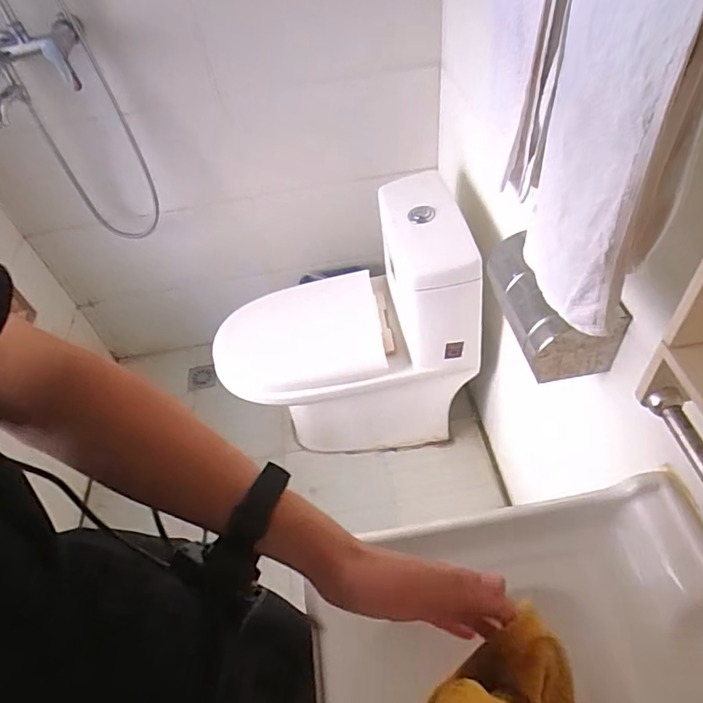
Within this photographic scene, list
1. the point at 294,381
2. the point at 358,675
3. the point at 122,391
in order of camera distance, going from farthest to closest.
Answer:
the point at 294,381 → the point at 358,675 → the point at 122,391

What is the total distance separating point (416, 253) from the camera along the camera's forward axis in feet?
3.669

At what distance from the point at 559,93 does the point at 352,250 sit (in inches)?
49.04

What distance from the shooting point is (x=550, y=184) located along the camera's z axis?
552mm

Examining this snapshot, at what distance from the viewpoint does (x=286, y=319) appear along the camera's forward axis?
4.608 feet

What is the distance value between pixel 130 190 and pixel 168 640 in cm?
125.6

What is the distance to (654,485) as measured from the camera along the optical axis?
2.088ft

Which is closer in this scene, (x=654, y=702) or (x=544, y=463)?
(x=654, y=702)

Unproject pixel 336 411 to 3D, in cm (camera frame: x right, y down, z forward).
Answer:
(-4.2, 16.1, 143.7)

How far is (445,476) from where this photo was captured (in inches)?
60.65

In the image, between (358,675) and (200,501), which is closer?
(200,501)

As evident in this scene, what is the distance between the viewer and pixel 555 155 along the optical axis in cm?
52.6

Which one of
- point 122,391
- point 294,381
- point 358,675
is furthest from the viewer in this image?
point 294,381

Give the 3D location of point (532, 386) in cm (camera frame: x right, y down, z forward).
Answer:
(49.4, 9.2, 141.3)

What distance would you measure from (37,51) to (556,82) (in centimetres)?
112.7

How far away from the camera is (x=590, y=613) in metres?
0.641

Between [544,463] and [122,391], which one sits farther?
[544,463]

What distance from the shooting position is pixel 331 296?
1399mm

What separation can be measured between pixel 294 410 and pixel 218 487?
1064 mm

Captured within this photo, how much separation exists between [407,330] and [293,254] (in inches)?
28.36

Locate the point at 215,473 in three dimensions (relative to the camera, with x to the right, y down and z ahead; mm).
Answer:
(-100, 89, 391)

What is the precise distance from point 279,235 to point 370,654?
4.524 feet

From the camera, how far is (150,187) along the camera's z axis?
4.475 ft
